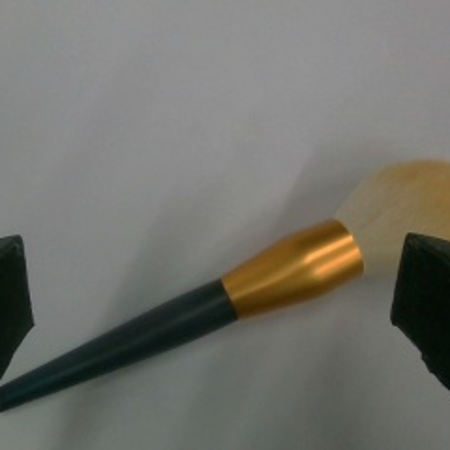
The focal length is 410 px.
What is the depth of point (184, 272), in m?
0.165
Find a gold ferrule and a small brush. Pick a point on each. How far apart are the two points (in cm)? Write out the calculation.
Gold ferrule: at (310, 261), depth ≈ 13.8 cm
Small brush: at (424, 197), depth ≈ 12.7 cm
Offset across the image ≈ 3.8 cm
Depth offset = 13.8 - 12.7 = 1.1 cm
Distance = √(offset across the image² + depth offset²) = √(3.8² + 1.1²) = 4.0 cm
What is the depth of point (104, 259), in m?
0.166
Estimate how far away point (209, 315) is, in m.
0.144
